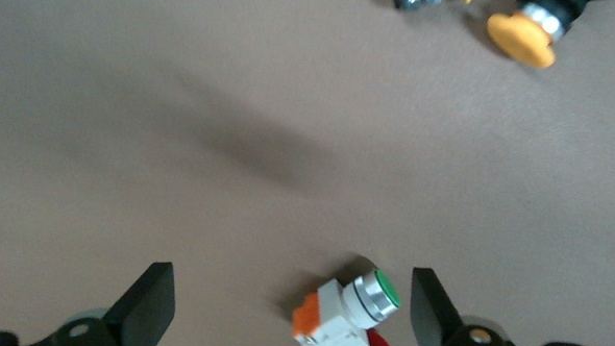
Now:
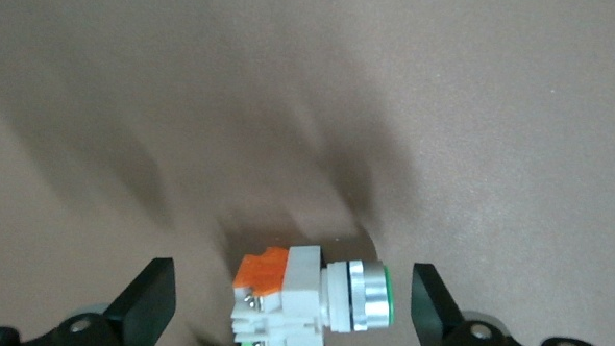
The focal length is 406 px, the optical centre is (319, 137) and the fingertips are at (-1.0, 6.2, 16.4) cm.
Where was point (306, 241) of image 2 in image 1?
[325, 279]
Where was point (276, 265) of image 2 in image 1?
[313, 307]
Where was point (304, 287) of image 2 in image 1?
[333, 315]
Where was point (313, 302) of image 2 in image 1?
[342, 322]
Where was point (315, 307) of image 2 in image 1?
[345, 324]
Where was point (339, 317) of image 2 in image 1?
[363, 319]
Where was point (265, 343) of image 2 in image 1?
out of view
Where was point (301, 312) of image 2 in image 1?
[339, 331]
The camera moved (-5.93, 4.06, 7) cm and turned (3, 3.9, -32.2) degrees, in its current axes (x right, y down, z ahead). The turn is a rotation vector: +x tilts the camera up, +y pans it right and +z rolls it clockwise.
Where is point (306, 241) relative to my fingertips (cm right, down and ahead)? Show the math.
In image 1: (325, 279)
Lens distortion: small
Corrected for the turn = (325, 279) rotated by (-3, -3.9, 32.2) degrees = (214, 276)
Shift in x = 214 - 306 = -92 px
Pixels from centre = 214 - 319 = -105 px
Depth = (focal length × move right - pixels from centre × move ahead) / shift = (406 × (-5.93) - (-105) × 7) / (-92) = (-2407.58 - (-735)) / (-92) = -1672.58 / (-92) = 18.2 cm
Right of the camera = (x - centre x) × depth / focal length = (306 - 319) × 18.2 / 406 = -0.6 cm
Down from the camera = (y - centre y) × depth / focal length = (241 - 137) × 18.2 / 406 = 4.7 cm
From the fingertips = (right, down, depth) - fingertips = (-0.6, 4.7, 18.2) - (-1.0, 6.2, 16.4) = (0.4, -1.5, 1.8) cm
Between the fingers? no
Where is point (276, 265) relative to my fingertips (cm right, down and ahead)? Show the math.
In image 1: (313, 307)
Lens distortion: small
Corrected for the turn = (313, 307) rotated by (-3, -3.9, 32.2) degrees = (187, 295)
Shift in x = 187 - 276 = -89 px
Pixels from centre = 187 - 319 = -132 px
Depth = (focal length × move right - pixels from centre × move ahead) / shift = (406 × (-5.93) - (-132) × 7) / (-89) = (-2407.58 - (-924)) / (-89) = -1483.58 / (-89) = 16.7 cm
Right of the camera = (x - centre x) × depth / focal length = (276 - 319) × 16.7 / 406 = -1.8 cm
Down from the camera = (y - centre y) × depth / focal length = (265 - 137) × 16.7 / 406 = 5.3 cm
From the fingertips = (right, down, depth) - fingertips = (-1.8, 5.3, 16.7) - (-1.0, 6.2, 16.4) = (-0.8, -0.9, 0.3) cm
Between the fingers? yes
